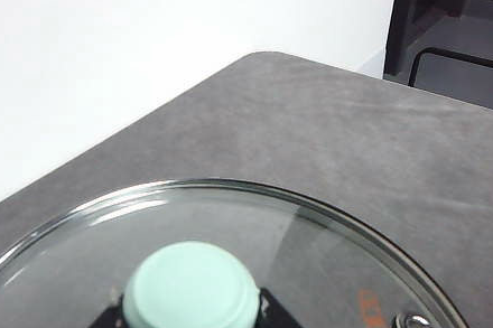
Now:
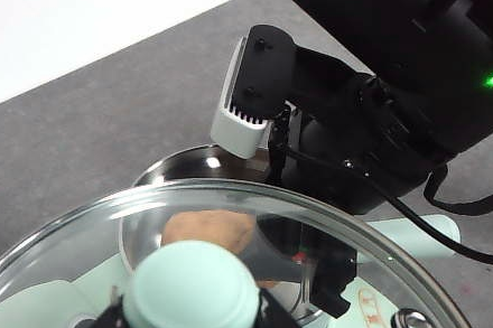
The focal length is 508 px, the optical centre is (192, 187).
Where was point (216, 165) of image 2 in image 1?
hidden
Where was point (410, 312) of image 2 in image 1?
moved
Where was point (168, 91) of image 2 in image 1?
hidden
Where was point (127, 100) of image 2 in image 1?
hidden
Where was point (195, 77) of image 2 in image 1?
hidden
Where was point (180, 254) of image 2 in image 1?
moved
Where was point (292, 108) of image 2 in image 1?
hidden
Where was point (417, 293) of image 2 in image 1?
moved
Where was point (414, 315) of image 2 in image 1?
moved
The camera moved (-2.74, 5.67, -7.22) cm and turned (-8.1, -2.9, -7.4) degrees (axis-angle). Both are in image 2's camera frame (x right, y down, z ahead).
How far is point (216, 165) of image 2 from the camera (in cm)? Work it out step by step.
Match in image 1: hidden, so can't triangulate
Estimated depth ≈ 40.9 cm
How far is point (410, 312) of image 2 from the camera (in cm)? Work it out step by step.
Match in image 1: it moved, so can't triangulate
Estimated depth ≈ 16.1 cm
